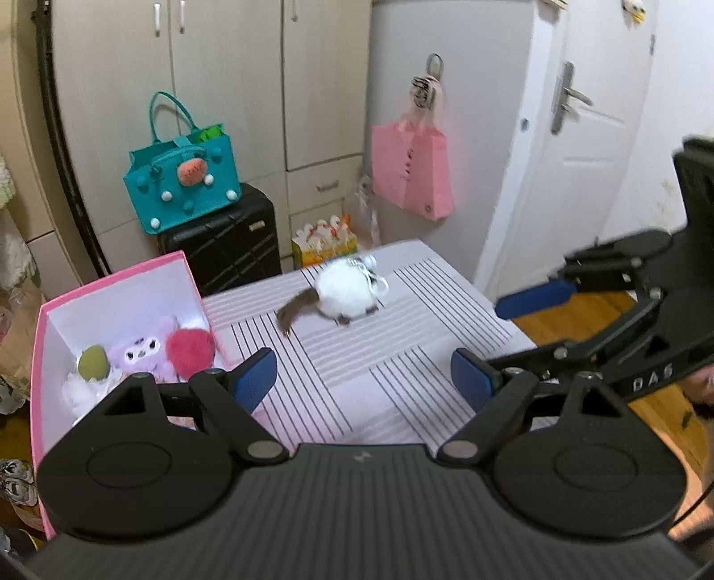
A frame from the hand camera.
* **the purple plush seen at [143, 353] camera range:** 30.9 cm
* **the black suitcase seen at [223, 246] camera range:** 88.0 cm
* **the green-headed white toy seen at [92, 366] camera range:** 28.5 cm
